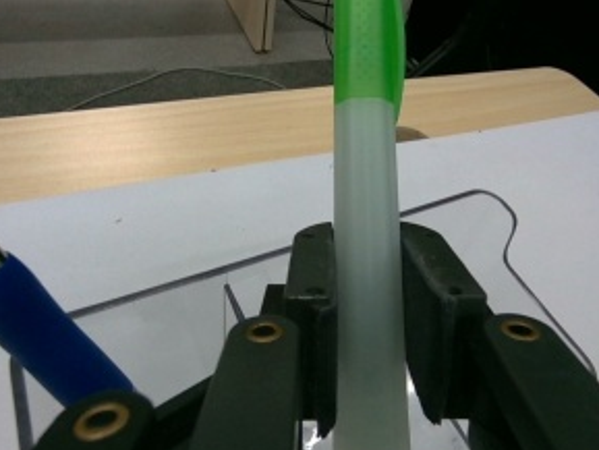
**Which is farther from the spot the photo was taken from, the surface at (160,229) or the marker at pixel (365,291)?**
Looks like the surface at (160,229).

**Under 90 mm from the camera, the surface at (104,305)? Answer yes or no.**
No

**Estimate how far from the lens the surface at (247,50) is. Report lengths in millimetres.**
Roughly 1623 mm from the viewpoint.

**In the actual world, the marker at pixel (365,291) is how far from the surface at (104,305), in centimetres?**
It comes to 15.8 cm.

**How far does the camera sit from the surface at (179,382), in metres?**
0.187 m or so.

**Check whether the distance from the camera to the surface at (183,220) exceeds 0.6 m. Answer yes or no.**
No

